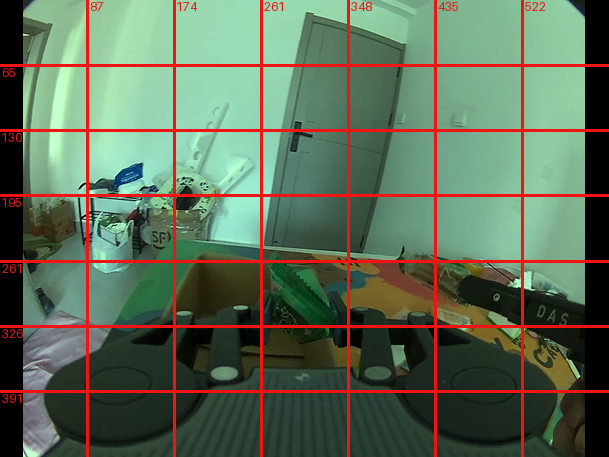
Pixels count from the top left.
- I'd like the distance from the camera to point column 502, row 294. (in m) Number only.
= 0.13
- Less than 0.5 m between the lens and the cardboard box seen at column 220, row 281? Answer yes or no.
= yes
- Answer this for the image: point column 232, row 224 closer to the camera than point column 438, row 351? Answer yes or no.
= no
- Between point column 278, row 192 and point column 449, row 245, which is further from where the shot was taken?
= point column 278, row 192
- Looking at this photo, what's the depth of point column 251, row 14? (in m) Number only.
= 1.40
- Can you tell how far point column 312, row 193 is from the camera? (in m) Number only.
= 2.02
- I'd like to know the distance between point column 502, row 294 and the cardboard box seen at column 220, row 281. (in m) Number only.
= 0.31
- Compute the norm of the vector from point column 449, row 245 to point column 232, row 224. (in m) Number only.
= 1.53
